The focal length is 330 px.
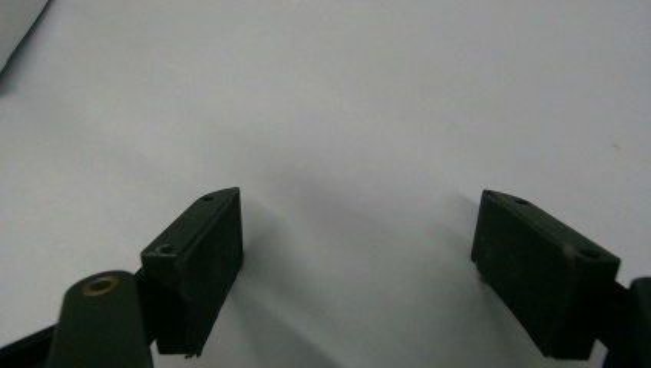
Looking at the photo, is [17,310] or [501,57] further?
[501,57]

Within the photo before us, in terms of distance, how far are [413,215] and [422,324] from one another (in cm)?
3.4

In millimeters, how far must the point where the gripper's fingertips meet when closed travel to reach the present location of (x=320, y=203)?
10

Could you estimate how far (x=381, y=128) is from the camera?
12.9 centimetres

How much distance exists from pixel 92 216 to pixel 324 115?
8.9 cm

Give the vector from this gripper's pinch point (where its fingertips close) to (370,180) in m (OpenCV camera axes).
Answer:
(0.007, -0.008, 0.005)

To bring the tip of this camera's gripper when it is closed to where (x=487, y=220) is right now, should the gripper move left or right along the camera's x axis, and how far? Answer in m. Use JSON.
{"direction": "right", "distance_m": 0.032}

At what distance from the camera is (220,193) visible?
0.08 m

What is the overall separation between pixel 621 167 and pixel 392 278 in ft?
0.31

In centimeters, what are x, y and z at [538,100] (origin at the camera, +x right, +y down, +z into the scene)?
(8.7, -3.4, 13.6)

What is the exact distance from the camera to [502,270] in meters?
0.08

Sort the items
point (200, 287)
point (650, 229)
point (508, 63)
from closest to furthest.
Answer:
point (200, 287)
point (650, 229)
point (508, 63)

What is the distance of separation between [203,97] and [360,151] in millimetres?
68

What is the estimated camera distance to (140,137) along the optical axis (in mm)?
127

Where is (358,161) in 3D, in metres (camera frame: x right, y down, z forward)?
(0.012, -0.008, 0.121)

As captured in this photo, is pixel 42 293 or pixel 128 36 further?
pixel 128 36

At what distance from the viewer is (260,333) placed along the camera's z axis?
93mm

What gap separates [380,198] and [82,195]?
10.2 cm

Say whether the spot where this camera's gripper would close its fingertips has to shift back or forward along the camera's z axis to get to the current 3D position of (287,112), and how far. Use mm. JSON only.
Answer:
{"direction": "forward", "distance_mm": 20}

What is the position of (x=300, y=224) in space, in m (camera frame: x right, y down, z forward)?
(-0.008, 0.013, 0.109)

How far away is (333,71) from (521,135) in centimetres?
7.9

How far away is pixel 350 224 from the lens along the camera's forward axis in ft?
0.36

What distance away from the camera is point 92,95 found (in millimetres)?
137

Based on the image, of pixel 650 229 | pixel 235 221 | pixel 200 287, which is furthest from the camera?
pixel 650 229

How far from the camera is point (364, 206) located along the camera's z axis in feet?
0.37

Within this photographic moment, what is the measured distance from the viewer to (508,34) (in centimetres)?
15.6

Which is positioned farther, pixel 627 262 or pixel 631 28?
pixel 631 28
